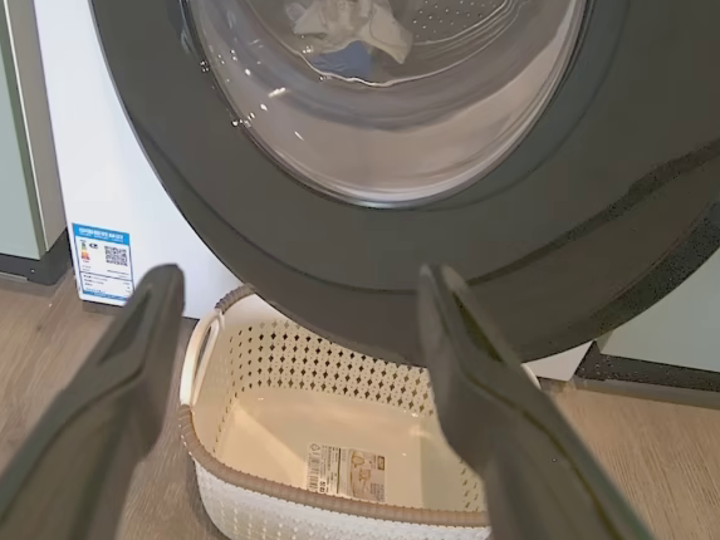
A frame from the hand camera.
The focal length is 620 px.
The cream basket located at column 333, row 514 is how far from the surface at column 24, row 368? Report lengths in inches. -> 16.6
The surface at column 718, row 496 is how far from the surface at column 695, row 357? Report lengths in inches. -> 5.8
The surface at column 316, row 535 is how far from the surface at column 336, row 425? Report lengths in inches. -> 7.3
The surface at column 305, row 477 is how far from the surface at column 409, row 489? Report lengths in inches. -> 4.1
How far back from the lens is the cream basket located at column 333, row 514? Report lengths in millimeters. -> 478
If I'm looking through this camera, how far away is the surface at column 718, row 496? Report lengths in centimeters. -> 71.9
